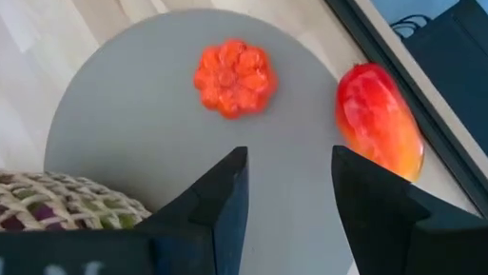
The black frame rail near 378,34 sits 24.1 cm from the gripper's fingertips.
